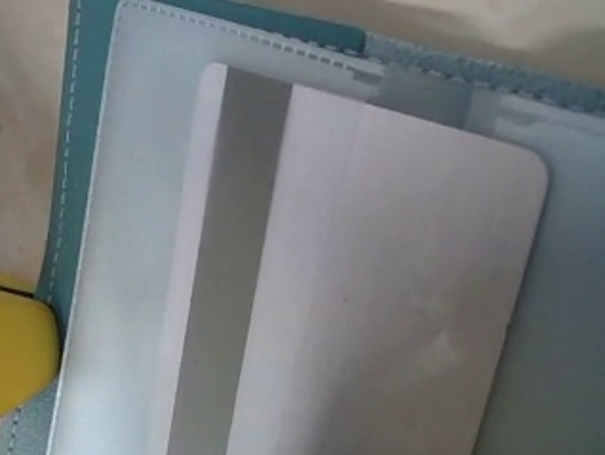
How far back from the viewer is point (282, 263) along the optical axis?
100 millimetres

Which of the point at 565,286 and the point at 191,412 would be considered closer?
the point at 565,286

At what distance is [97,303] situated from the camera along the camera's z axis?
0.424 ft

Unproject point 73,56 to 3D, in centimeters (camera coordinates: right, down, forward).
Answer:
(-3.8, -2.9, 12.4)

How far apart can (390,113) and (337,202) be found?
1.3 cm

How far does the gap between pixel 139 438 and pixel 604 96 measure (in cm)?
8.9

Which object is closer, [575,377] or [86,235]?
[575,377]

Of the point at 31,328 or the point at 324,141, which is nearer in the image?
the point at 324,141

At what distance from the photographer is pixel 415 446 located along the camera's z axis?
0.299ft

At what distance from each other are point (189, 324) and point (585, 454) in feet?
0.190

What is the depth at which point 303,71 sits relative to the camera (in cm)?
9.5

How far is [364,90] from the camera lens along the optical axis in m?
0.090

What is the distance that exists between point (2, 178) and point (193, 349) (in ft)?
0.255

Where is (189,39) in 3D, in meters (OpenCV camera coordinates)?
(-0.017, -0.027, 0.108)

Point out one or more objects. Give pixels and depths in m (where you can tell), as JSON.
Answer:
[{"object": "grey-white credit card", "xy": [379, 286], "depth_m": 0.091}, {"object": "clear pocket page", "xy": [132, 248]}]

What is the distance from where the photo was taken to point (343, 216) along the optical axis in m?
0.093

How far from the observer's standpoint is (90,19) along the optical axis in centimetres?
12.0

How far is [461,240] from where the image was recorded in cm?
8.5
